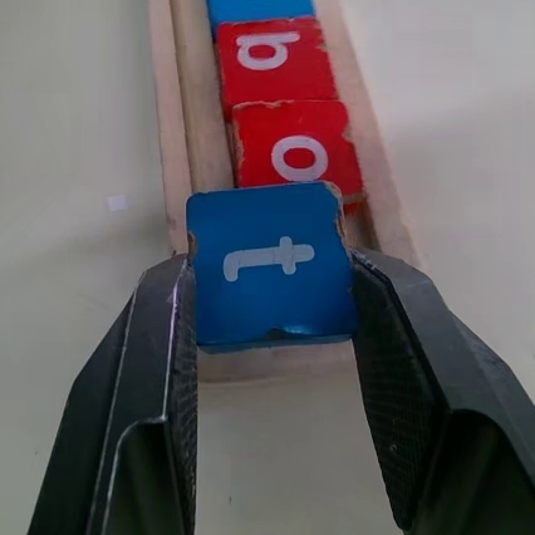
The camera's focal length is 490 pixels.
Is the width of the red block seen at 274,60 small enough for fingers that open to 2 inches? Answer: Yes.
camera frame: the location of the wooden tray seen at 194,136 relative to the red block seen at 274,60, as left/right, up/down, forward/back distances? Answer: Left by 0.9 inches, down by 0.9 inches and back by 0.1 inches.
